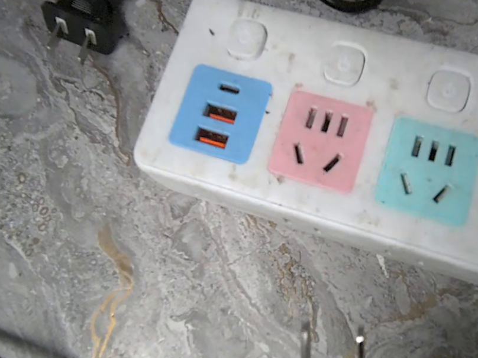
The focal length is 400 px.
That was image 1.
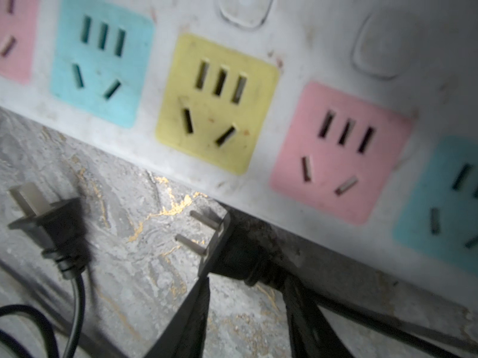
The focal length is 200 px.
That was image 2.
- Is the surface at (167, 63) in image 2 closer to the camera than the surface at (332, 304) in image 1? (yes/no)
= yes
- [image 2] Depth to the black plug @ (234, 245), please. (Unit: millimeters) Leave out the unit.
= 92
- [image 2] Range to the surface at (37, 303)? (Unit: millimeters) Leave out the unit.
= 137
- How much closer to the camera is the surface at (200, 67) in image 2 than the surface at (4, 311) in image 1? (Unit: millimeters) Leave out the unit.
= 139
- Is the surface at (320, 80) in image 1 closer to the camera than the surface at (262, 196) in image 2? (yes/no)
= no
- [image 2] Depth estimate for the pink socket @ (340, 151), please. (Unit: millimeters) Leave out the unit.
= 60
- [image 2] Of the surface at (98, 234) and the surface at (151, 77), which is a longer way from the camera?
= surface at (98, 234)
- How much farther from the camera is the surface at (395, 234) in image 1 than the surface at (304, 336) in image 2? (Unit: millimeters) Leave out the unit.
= 64
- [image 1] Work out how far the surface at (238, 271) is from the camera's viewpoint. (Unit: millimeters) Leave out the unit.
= 176
